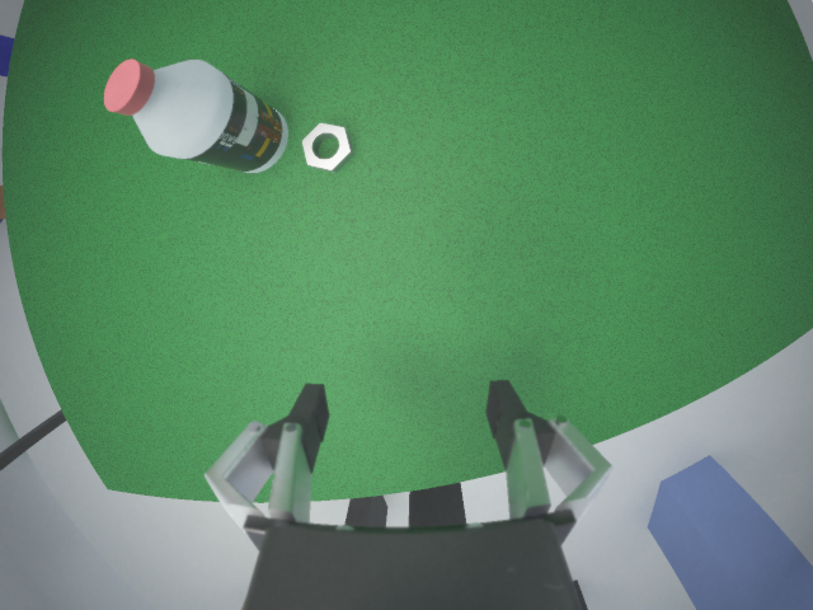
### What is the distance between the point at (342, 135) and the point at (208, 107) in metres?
Around 0.124 m

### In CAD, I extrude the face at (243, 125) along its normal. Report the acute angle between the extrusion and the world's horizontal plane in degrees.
Around 0 deg

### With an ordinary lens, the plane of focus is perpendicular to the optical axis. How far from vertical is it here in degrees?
Around 76 deg

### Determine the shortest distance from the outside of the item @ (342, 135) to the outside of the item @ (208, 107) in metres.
Around 0.023 m

